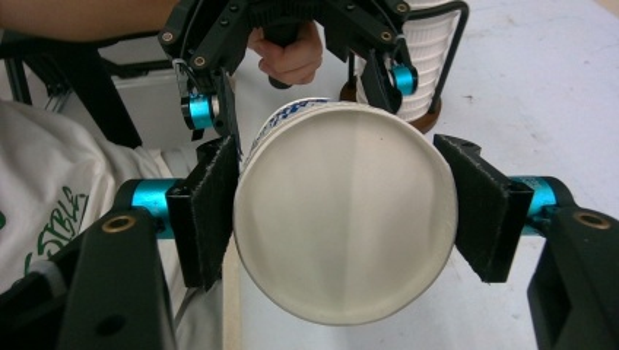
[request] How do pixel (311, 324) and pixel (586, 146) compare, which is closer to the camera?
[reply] Pixel (311, 324).
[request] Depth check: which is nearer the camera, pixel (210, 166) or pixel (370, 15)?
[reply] Closer: pixel (210, 166)
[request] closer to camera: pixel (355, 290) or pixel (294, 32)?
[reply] Pixel (355, 290) sits closer.
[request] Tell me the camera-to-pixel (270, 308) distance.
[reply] Approximately 23.4cm.
